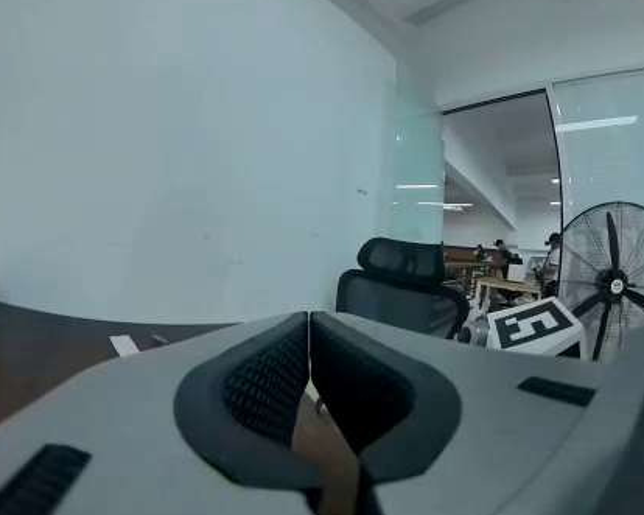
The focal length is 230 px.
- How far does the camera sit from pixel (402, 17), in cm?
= 171.0
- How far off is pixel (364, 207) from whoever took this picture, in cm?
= 136.8
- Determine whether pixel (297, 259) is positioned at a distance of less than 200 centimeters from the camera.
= yes
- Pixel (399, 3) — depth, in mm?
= 1612
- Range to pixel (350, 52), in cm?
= 113.6
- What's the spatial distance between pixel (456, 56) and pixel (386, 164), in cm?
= 180.5
